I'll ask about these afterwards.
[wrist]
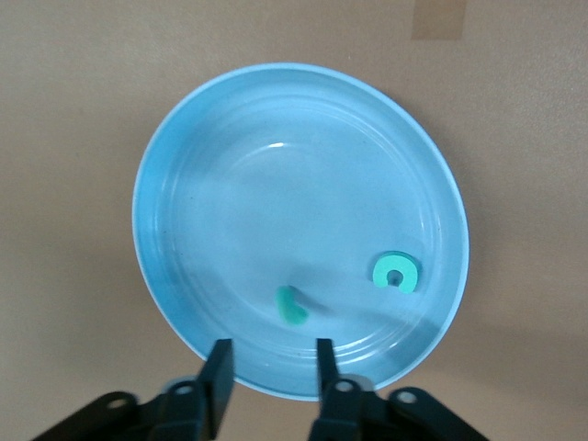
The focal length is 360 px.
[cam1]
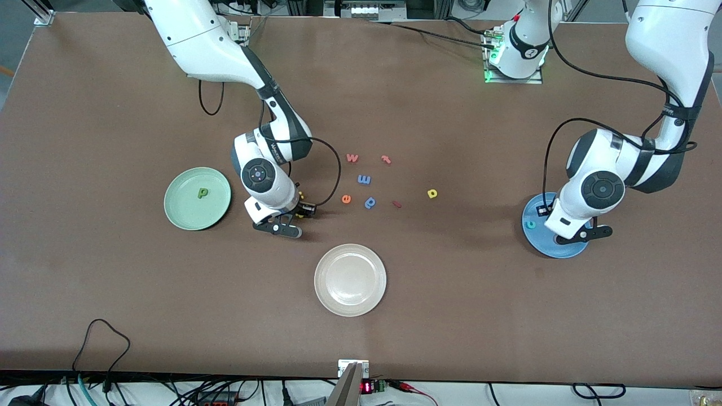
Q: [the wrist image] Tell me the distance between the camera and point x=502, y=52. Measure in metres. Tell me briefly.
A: Roughly 0.167m.
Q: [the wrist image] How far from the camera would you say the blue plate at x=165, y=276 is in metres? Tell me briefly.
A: 0.238m, roughly.
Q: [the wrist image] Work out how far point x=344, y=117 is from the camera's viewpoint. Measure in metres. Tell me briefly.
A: Somewhere near 0.186m.
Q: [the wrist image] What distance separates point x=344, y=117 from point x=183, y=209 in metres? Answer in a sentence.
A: The distance is about 0.116m.
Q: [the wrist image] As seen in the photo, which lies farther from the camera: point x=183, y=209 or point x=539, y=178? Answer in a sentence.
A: I think point x=183, y=209.
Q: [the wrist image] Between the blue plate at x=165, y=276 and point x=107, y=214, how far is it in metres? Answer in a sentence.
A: They're about 0.071m apart.
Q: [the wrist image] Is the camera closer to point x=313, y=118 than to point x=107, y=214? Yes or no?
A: yes
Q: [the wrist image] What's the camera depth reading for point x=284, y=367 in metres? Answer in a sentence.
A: I'd say 0.234m.
